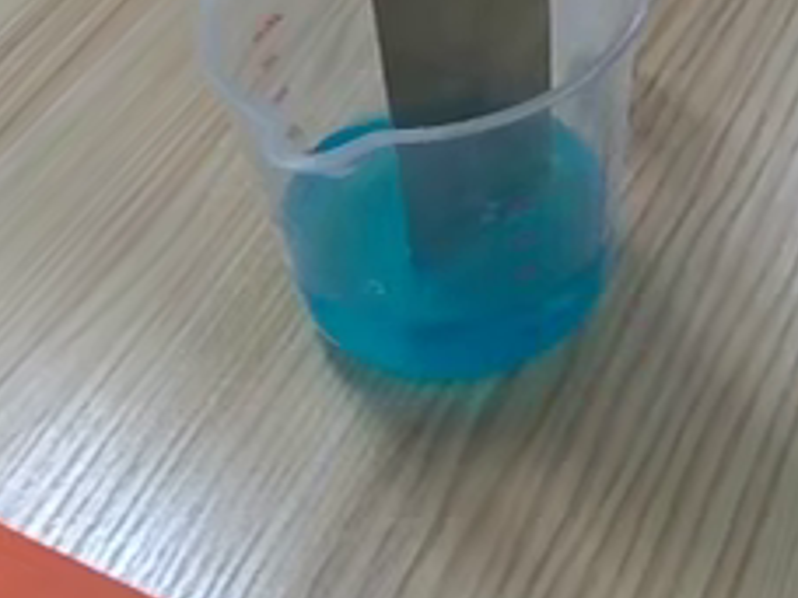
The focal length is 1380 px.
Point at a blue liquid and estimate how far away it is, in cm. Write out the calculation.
Location: (523, 274)
Opposite edges: (302, 286), (606, 234)
Size in the image = sqrt((606 - 302)^2 + (286 - 234)^2) = 308 px
Physical size ≈ 6.7 cm
Distance = focal length * physical size / size in the image = 1380 * 6.7 / 308 = 30.0 cm
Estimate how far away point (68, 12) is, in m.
0.470
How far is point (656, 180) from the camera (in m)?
0.350
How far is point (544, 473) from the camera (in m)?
0.293
